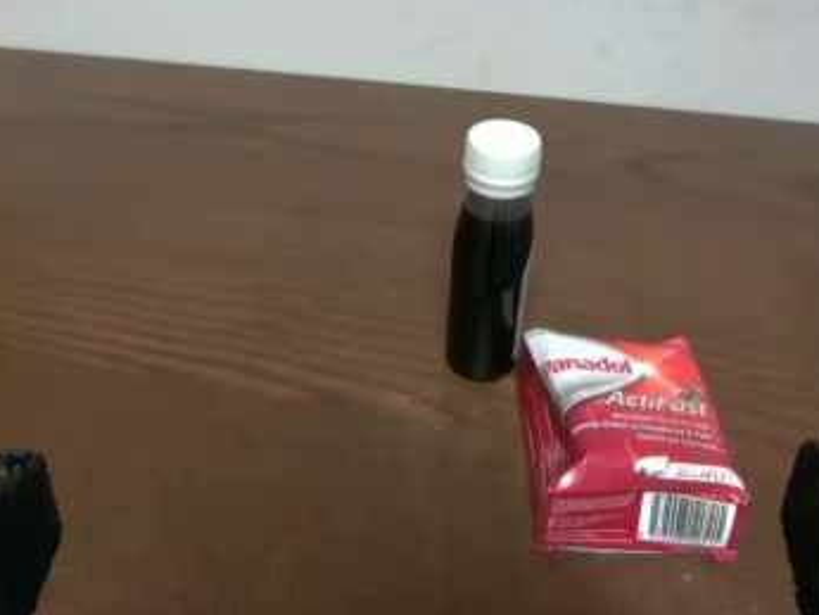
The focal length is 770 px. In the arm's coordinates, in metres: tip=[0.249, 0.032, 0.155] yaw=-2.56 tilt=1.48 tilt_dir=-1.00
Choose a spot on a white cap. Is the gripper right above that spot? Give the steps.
White cap: at (504, 143)
Spot straight below the gripper: below the picture
Error right in the picture ≈ 0.043 m
Error up in the picture ≈ 0.206 m
Picture right, in the arm's axes = (cos(yaw), sin(yaw)) = (cos(-2.56), sin(-2.56)) = (-0.836, -0.549)
Picture up, in the arm's axes = (-sin(yaw), cos(yaw)) = (0.549, -0.836)
Move = error right × picture right + error up × picture up = 0.043 × (-0.836, -0.549) + 0.206 × (0.549, -0.836) = (0.077, -0.196) m
Goal = tip + move = (0.249, 0.032) + (0.077, -0.196) = (0.326, -0.164) m
Length of the move = √(0.077² + (-0.196)²) = 0.211 m
Lined up (within 0.02 m)? 0.211 ≥ 0.02, so no
